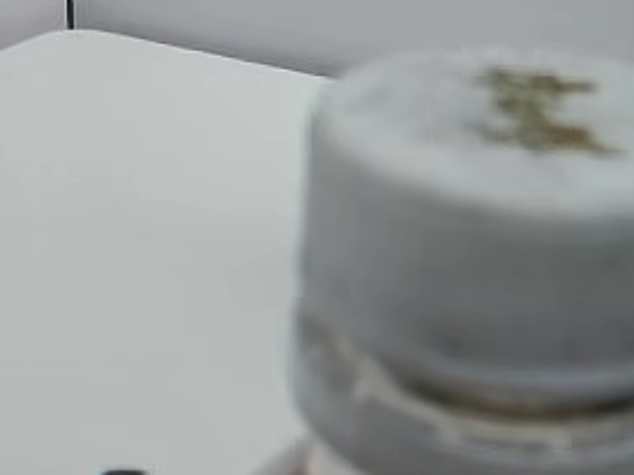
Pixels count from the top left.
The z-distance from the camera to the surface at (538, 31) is 64.5 centimetres.
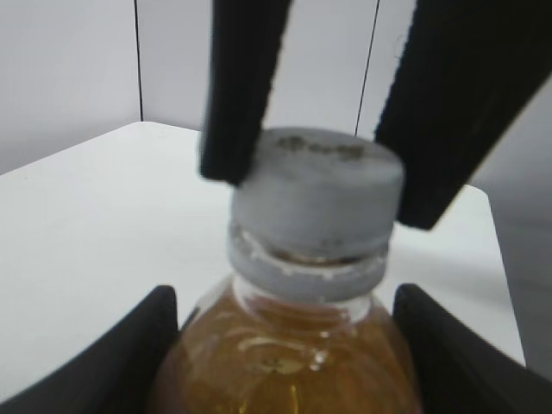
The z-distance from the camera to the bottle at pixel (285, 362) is 8.0 centimetres.
